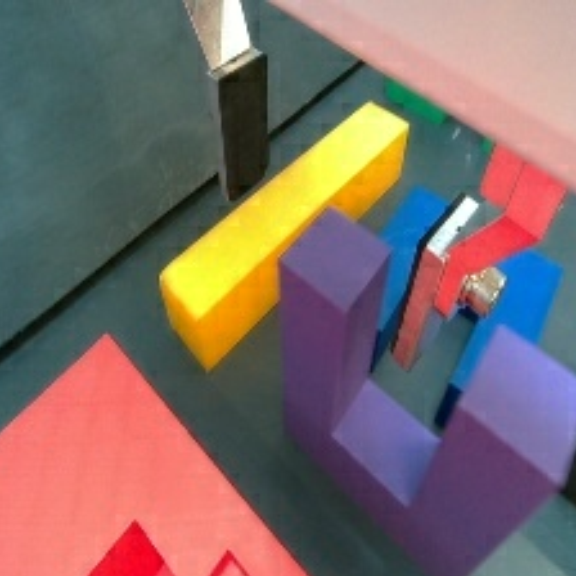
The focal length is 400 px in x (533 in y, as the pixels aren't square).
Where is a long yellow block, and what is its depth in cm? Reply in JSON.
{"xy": [227, 281], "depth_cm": 22.4}
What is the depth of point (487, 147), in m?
0.345
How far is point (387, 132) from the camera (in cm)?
29.3
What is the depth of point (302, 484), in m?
0.209
